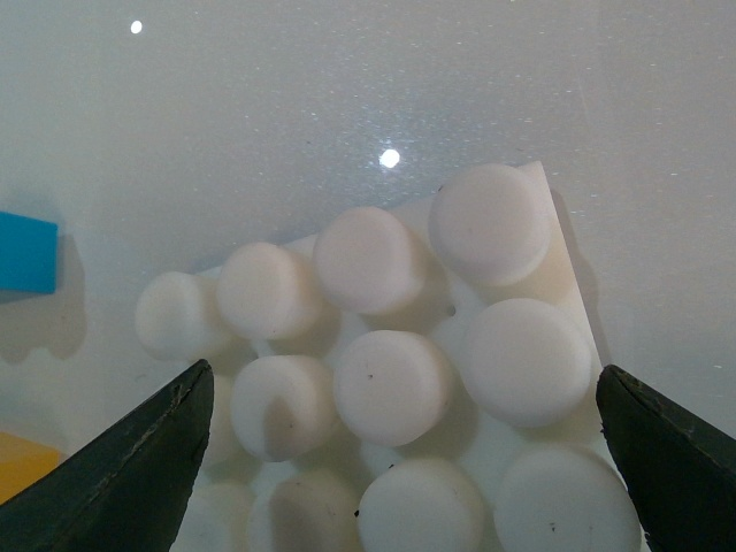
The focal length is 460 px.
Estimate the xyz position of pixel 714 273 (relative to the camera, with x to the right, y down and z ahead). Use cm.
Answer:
(8.0, -0.2, 10.5)

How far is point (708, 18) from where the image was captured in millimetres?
108

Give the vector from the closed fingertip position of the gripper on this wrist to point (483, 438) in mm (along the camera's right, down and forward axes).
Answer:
(19, 14, 6)

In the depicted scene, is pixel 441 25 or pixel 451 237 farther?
pixel 441 25

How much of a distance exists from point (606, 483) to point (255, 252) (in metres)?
0.094

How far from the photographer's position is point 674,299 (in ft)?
0.350

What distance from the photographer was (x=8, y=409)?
0.185 metres

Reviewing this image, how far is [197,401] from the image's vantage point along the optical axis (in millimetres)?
93

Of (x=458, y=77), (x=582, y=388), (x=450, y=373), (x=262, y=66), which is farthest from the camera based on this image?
(x=262, y=66)

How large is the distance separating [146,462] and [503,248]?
0.077 m

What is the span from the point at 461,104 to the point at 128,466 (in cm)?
11.8

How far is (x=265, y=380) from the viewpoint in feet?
0.385

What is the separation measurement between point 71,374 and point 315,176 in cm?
12.4

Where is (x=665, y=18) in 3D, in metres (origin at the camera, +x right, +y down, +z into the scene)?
(0.073, -0.064, 0.111)

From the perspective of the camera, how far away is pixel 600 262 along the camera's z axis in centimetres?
11.3

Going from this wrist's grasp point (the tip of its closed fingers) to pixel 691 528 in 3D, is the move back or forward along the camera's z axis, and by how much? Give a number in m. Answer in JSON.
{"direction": "back", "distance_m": 0.026}

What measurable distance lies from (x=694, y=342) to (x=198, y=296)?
0.126 meters

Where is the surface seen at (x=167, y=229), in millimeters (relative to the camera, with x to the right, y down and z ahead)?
(-73, -19, 166)

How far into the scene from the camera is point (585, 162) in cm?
11.6

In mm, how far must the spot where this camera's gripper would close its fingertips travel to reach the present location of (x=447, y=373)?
12

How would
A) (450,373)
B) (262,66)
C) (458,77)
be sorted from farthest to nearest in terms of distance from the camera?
(262,66), (458,77), (450,373)

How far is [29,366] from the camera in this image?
18.3 cm

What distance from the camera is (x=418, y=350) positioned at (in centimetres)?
10.4

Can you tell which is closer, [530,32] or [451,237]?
[451,237]

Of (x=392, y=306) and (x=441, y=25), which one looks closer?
(x=392, y=306)

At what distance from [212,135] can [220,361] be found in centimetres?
8.1

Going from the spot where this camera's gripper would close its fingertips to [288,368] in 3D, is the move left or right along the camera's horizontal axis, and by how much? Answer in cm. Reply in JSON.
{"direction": "left", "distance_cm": 2.8}
